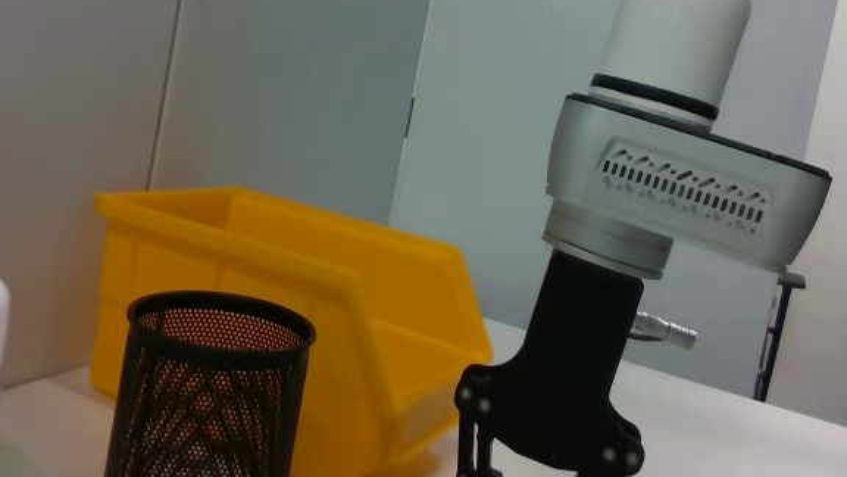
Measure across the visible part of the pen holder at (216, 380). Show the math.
Physical span ≈ 7.6 cm
Edges: (121, 378), (300, 404)
Apparent span = √((300 - 121)² + (404 - 378)²) = 181 px
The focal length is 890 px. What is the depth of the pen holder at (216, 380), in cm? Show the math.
Distance from the camera = focal length · physical span / apparent span = 890 · 7.6 / 181 = 37.4 cm
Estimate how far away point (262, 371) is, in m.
0.365
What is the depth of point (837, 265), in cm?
243.5
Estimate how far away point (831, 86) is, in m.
2.494
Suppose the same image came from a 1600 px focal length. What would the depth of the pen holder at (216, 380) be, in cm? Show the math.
Distance from the camera = focal length · physical span / apparent span = 1600 · 7.6 / 181 = 67.2 cm
